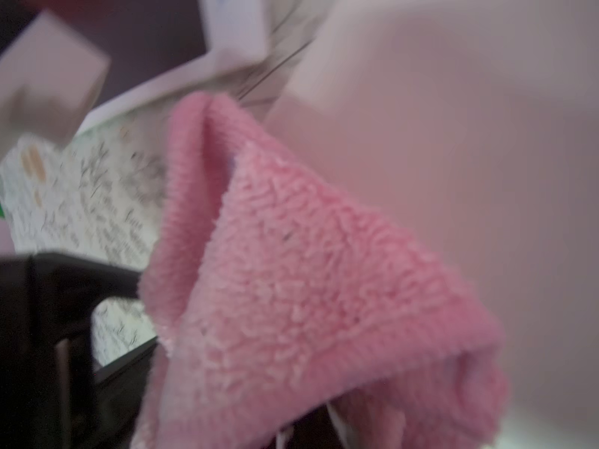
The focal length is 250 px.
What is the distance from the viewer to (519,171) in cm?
6.6

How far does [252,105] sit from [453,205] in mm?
70

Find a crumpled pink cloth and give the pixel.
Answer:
[297, 272]

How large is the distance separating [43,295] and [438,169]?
11.7 centimetres

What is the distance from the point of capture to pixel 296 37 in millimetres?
77

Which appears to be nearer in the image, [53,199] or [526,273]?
[526,273]

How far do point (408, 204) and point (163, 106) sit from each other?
10.6 centimetres

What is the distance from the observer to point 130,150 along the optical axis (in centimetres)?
13.2

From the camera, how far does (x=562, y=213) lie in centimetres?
6.5

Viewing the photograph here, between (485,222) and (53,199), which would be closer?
(485,222)

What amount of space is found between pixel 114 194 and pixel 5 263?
0.101 m

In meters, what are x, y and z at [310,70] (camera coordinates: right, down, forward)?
(0.003, -0.044, 0.078)

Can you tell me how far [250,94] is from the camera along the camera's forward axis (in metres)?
0.087

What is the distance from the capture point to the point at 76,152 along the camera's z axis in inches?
6.09

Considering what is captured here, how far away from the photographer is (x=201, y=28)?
3.43 inches

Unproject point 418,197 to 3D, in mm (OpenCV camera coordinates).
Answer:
(34, -7, 76)

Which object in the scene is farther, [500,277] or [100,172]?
[100,172]

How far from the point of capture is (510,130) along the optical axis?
0.211 ft
